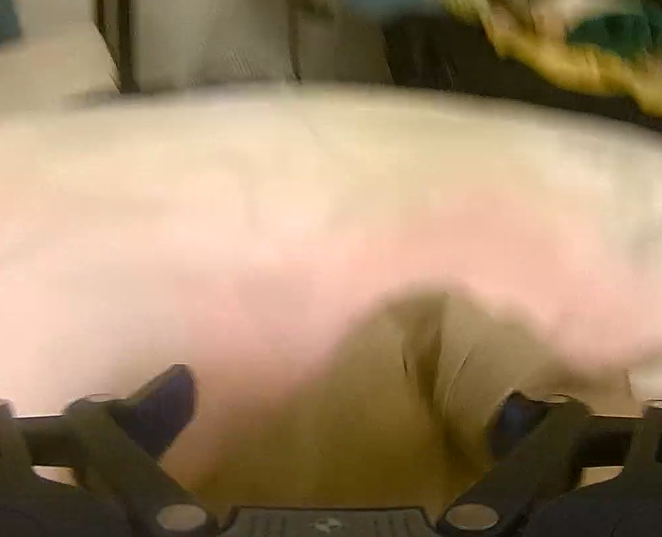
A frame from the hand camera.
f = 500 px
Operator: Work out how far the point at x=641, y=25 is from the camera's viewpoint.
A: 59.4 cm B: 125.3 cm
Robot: A
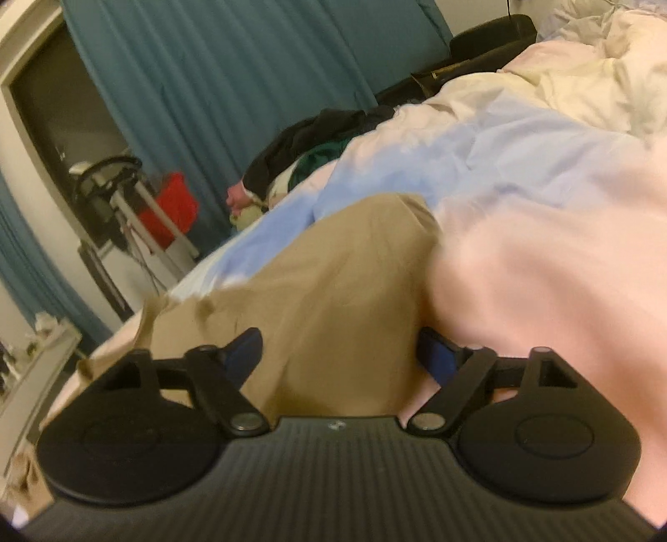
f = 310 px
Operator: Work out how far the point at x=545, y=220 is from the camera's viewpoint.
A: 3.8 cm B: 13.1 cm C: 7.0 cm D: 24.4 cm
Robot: B
